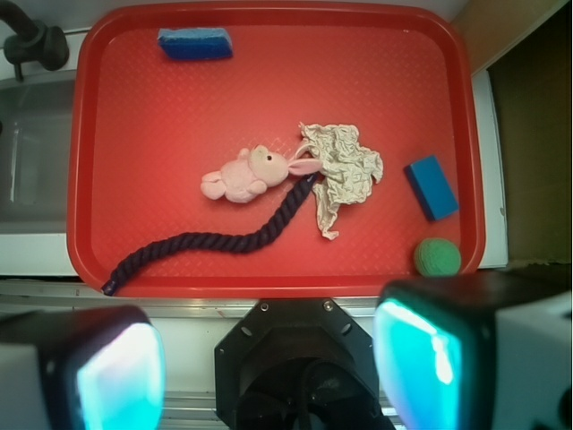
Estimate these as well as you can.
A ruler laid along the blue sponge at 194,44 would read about 0.070 m.
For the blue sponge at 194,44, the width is 0.030 m.
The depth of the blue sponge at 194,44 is 0.281 m.
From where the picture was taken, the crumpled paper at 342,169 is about 0.266 m away.
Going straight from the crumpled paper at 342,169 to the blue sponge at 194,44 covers 0.188 m.
